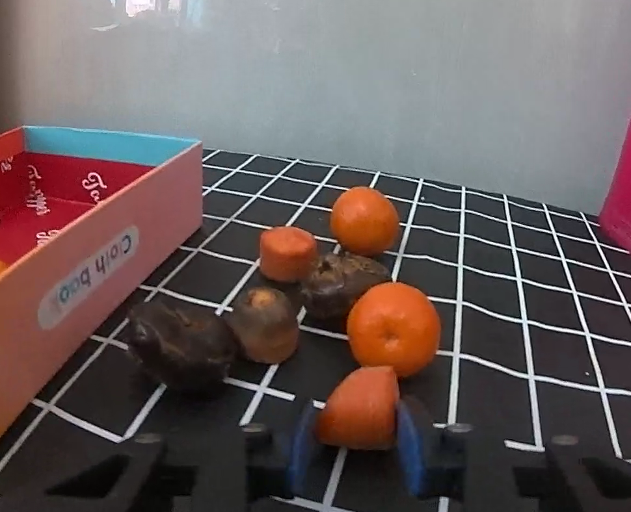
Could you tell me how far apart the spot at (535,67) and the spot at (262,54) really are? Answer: Straight line: 0.262 m.
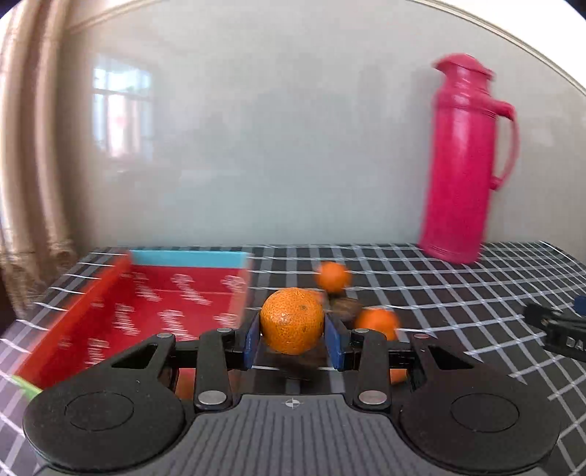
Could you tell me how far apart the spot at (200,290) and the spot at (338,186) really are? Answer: Straight line: 0.309 m.
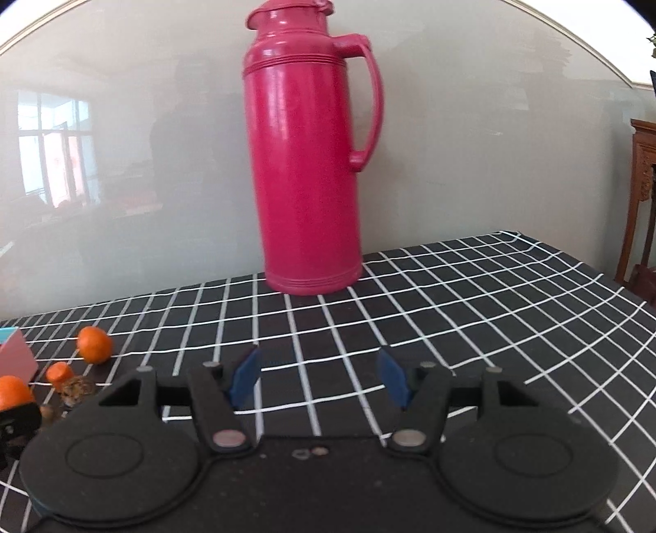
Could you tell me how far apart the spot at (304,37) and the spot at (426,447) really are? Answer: Straight line: 0.363 m.
